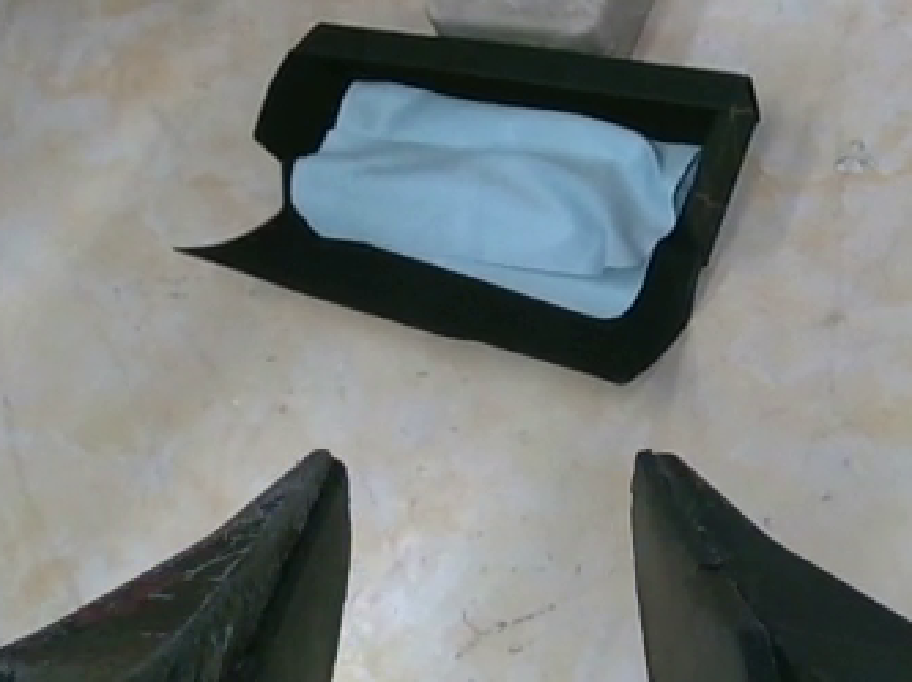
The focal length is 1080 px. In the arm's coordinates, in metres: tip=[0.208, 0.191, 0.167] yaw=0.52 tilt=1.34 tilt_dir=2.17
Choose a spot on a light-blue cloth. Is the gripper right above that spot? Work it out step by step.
Light-blue cloth: at (551, 206)
Spot straight below the gripper: (703, 652)
Offset right in the image ≈ -0.033 m
Offset up in the image ≈ 0.133 m
Image right, in the arm's axes = (cos(yaw), sin(yaw)) = (cos(0.52), sin(0.52)) = (0.868, 0.497)
Image up, in the arm's axes = (-sin(yaw), cos(yaw)) = (-0.497, 0.868)
Move = offset right × image right + offset up × image up = -0.033 × (0.868, 0.497) + 0.133 × (-0.497, 0.868) = (-0.095, 0.099) m
Target = tip + move = (0.208, 0.191) + (-0.095, 0.099) = (0.113, 0.290) m
Length of the move = √((-0.095)² + 0.099²) = 0.137 m
Lined up (within 0.02 m)? 0.137 ≥ 0.02, so no
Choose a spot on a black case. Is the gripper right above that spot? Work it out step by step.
Black case: at (677, 105)
Spot straight below the gripper: (703, 652)
Offset right in the image ≈ 0.011 m (as if seen from straight overhead; perspective puts the point's pixel left of the landing spot)
Offset up in the image ≈ 0.149 m
Image right, in the arm's axes = (cos(yaw), sin(yaw)) = (cos(0.52), sin(0.52)) = (0.868, 0.497)
Image up, in the arm's axes = (-sin(yaw), cos(yaw)) = (-0.497, 0.868)
Move = offset right × image right + offset up × image up = 0.011 × (0.868, 0.497) + 0.149 × (-0.497, 0.868) = (-0.065, 0.135) m
Target = tip + move = (0.208, 0.191) + (-0.065, 0.135) = (0.143, 0.326) m
Length of the move = √((-0.065)² + 0.135²) = 0.150 m
Lined up (within 0.02 m)? 0.150 ≥ 0.02, so no
